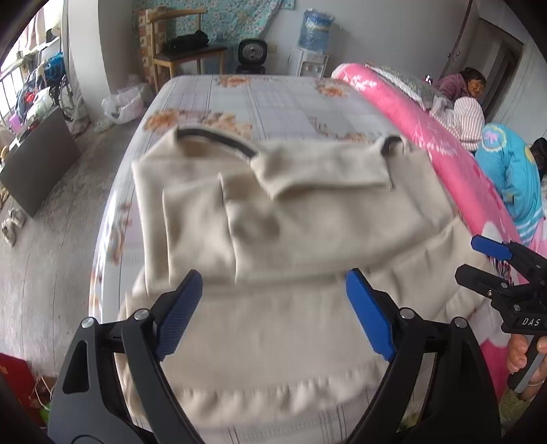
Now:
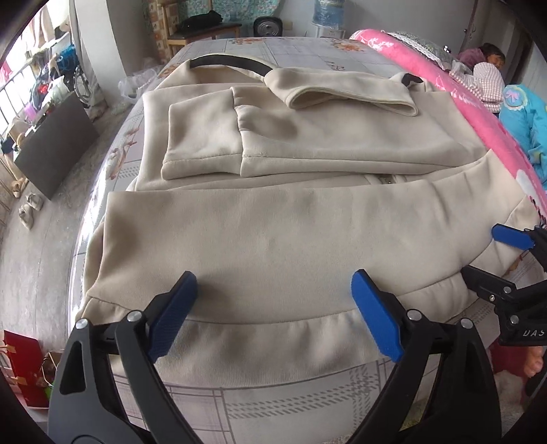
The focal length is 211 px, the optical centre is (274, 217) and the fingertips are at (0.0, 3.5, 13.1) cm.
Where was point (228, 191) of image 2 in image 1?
[228, 302]
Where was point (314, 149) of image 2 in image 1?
[294, 257]
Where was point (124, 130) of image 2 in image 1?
[117, 202]
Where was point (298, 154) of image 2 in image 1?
[281, 265]
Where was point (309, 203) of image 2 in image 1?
[289, 305]
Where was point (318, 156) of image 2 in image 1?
[297, 265]
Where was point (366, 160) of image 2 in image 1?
[337, 261]
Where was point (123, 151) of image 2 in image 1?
[121, 231]
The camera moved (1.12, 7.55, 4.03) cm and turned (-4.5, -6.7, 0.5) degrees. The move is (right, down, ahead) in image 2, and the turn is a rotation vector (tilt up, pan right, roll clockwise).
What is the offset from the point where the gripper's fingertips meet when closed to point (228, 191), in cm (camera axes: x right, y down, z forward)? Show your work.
Match in image 1: (228, 302)
Lens distortion: too large to triangulate
Depth: about 13.9 cm
Right of the camera = (x - centre x) * depth / focal length = (228 - 274) * 13.9 / 211 = -3.0 cm
Down from the camera = (y - centre y) * depth / focal length = (191 - 217) * 13.9 / 211 = -1.7 cm
From the fingertips = (right, down, depth) - fingertips = (-3.0, -1.7, 13.9) - (0.0, 3.5, 13.1) = (-3.0, -5.2, 0.8) cm
Between the fingers? no
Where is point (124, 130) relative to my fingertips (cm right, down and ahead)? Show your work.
Match in image 1: (117, 202)
Lens distortion: too large to triangulate
Depth: about 20.7 cm
Right of the camera: about -19.7 cm
Down from the camera: about -11.5 cm
From the fingertips = (right, down, depth) - fingertips = (-19.7, -11.5, 20.7) - (0.0, 3.5, 13.1) = (-19.7, -15.0, 7.6) cm
Between the fingers? no
